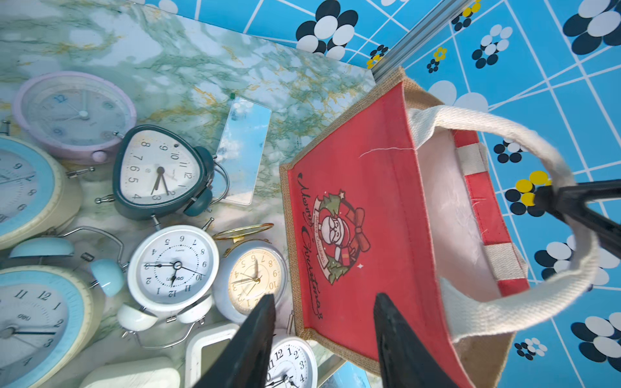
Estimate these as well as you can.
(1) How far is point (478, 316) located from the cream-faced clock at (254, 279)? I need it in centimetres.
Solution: About 21.7 centimetres apart.
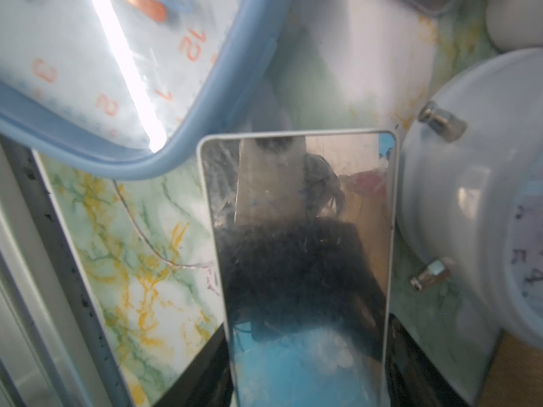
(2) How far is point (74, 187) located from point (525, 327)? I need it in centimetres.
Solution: About 16.5 centimetres apart.
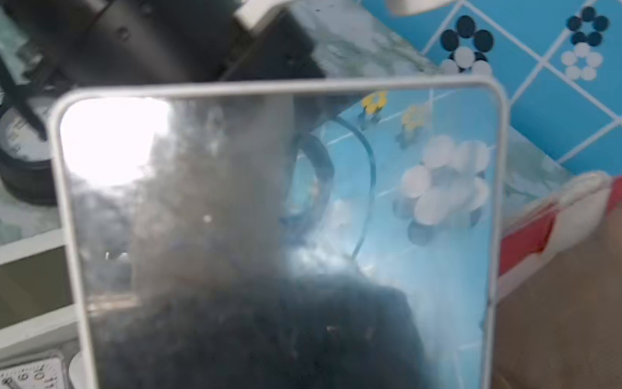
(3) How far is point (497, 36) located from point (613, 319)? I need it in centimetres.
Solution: About 35.9 centimetres apart.
